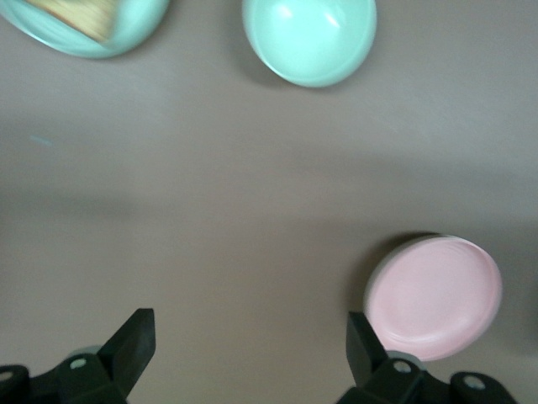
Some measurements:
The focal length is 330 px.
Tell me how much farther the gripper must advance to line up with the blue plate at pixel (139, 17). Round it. 9 inches
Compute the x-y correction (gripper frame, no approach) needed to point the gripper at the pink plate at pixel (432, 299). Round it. right: 10 inches, down: 4 inches
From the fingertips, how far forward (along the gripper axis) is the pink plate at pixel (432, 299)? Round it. 12 inches
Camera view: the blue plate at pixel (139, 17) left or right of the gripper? left
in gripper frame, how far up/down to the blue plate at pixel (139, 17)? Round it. up: 10 inches
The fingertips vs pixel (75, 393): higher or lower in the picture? higher
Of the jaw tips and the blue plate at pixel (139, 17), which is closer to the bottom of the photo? the jaw tips
